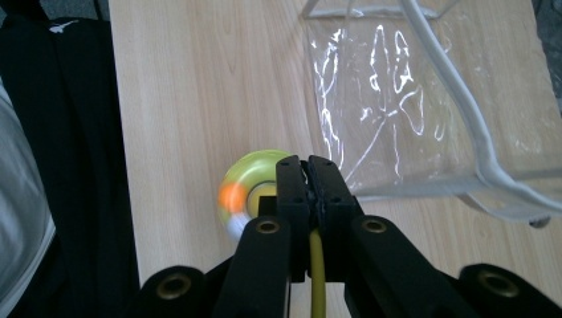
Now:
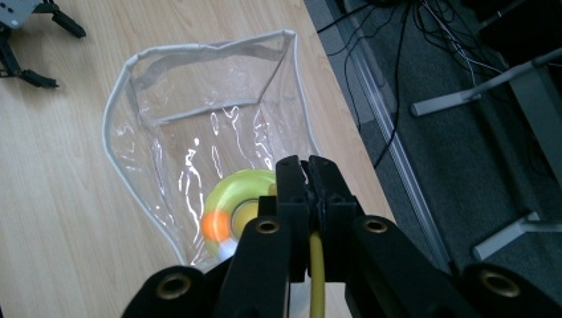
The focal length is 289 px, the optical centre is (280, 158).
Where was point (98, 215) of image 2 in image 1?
[240, 107]
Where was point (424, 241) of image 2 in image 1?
hidden
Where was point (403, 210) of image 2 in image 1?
hidden
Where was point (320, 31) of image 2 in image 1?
out of view
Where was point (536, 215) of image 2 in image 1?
out of view
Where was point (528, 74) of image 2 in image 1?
out of view
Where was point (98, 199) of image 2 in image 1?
[243, 88]
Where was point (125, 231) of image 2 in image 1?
[267, 134]
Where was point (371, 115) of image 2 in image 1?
hidden
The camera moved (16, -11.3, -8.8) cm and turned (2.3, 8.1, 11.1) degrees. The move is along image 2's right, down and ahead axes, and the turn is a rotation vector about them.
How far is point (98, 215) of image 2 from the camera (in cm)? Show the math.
Match in image 1: (240, 107)
Lens distortion: small
Without the rotation = (240, 107) rotated by (-2.3, -8.1, -11.1) degrees = (190, 130)
Parallax in x = 190 - 98 = 92 px
Pixels from centre = 190 - 280 = -90 px
Depth = (focal length · move right - pixels from centre · move ahead) / parallax = (289 · 16 - (-90) · (-8.8)) / 92 = (4624 - 792) / 92 = 3832 / 92 = 41.7 cm
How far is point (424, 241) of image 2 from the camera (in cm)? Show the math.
Match in image 1: hidden, so can't triangulate
Estimated depth ≈ 134.6 cm
